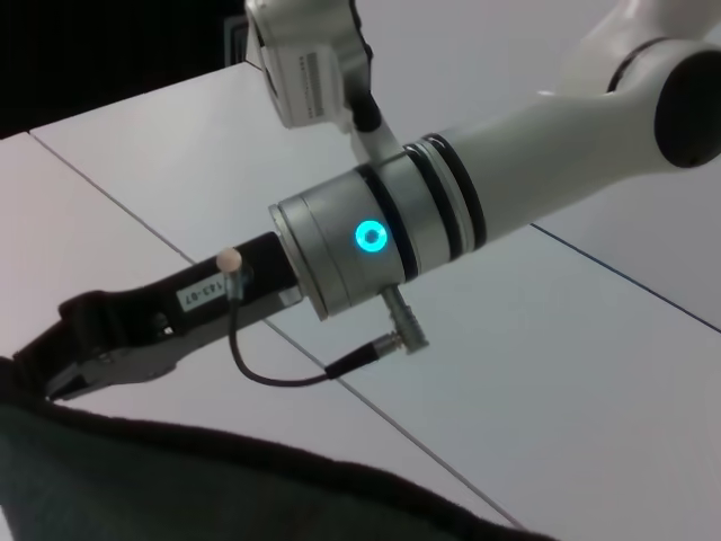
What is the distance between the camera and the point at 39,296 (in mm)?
681

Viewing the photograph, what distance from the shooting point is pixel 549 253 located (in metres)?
0.831

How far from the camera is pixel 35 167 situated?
0.824 meters

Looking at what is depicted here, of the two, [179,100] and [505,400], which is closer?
[505,400]

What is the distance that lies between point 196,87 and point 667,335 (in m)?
0.707

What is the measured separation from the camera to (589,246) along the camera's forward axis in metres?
0.834

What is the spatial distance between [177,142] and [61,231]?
0.213 metres

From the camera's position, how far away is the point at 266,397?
2.068 feet

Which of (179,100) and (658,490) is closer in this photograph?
(658,490)

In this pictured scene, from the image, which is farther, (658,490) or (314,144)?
(314,144)

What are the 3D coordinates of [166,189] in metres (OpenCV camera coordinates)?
(-0.224, -0.100, 0.826)

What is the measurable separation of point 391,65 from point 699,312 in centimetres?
48.8

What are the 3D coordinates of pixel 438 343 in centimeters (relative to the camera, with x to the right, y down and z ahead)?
(8.8, 7.2, 70.7)

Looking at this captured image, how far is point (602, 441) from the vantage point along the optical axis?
2.117 ft

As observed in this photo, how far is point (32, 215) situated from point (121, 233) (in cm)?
10.0

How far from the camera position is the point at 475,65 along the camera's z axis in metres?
0.847

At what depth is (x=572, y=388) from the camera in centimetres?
68.8

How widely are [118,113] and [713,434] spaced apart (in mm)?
804

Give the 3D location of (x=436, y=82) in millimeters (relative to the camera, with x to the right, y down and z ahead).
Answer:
(108, -246, 888)

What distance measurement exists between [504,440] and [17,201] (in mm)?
583

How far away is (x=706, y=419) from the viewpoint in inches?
26.85
